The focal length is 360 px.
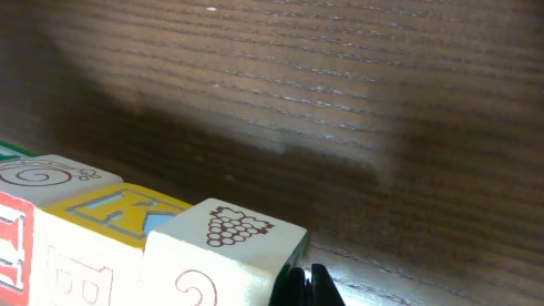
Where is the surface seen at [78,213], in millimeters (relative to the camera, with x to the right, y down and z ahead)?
(-46, 15, 89)

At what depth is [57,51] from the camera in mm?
149

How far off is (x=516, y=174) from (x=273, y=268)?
0.241 ft

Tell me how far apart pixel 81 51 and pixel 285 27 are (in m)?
0.083

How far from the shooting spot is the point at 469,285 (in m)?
0.100

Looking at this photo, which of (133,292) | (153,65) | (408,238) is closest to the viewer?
(133,292)

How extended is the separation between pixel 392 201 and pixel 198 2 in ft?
0.304

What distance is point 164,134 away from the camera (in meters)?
0.133

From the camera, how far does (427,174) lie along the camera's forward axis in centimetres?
10.3

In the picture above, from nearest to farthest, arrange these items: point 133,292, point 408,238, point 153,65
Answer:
point 133,292 < point 408,238 < point 153,65

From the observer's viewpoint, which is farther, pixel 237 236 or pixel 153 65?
pixel 153 65

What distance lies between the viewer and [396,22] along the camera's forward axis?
10.5 centimetres

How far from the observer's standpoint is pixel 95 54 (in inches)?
5.61

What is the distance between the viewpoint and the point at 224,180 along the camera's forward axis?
12.6 cm

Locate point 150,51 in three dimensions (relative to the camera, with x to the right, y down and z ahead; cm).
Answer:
(-4.4, -3.6, 13.4)

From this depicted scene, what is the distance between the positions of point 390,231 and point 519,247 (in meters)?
0.036

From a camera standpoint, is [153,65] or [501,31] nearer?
[501,31]

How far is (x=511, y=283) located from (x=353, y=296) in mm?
46

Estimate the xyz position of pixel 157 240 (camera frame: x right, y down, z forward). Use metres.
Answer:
(-0.025, 0.019, 0.079)

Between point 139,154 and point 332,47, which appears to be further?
point 139,154

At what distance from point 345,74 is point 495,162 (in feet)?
0.166

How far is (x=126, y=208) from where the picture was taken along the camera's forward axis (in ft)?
0.318

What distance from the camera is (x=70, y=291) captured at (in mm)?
87
